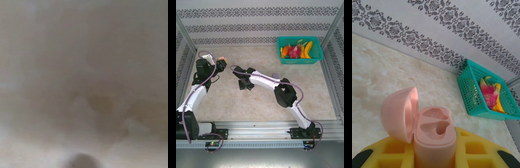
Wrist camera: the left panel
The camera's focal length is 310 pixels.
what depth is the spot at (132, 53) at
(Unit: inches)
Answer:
4.6 inches, roughly.
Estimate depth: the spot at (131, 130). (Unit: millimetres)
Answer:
121 millimetres.
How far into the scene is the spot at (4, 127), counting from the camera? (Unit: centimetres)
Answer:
About 12.7 centimetres.
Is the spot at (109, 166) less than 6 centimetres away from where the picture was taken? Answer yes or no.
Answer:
No.
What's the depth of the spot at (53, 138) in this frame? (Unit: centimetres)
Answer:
It's roughly 12.5 centimetres from the lens.
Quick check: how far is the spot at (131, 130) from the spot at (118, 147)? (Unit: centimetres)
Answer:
They're about 0.9 centimetres apart.
